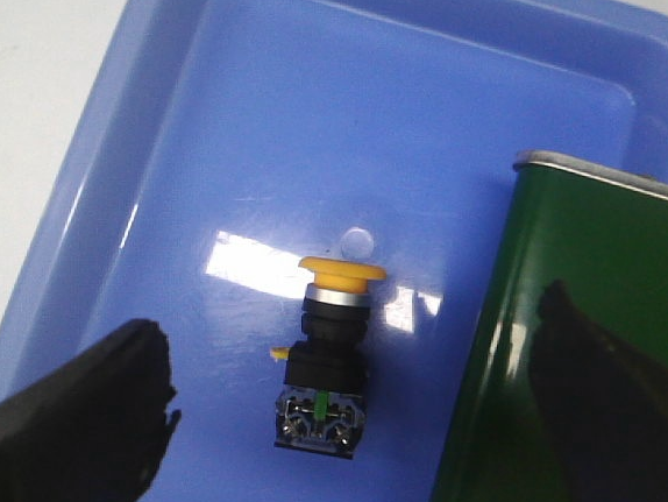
For this image, is the camera closer to the surface at (299,13) or not, when compared with the surface at (590,458)? Write 1 for yes and 0 for no.
=> 0
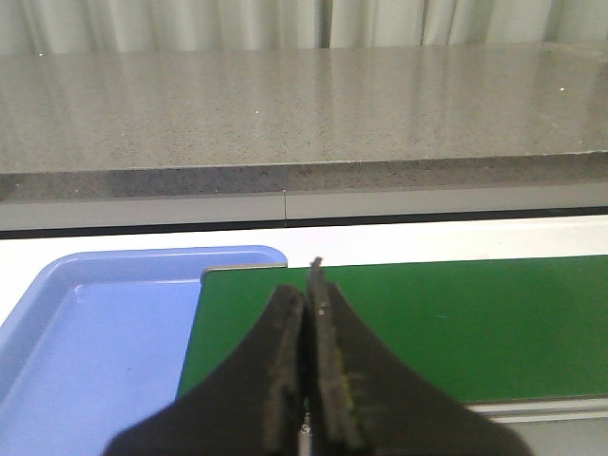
For this image, is the camera closer to the surface at (540,174) or not, when compared with the surface at (174,336)? Write 1 for yes and 0 for no.
=> 0
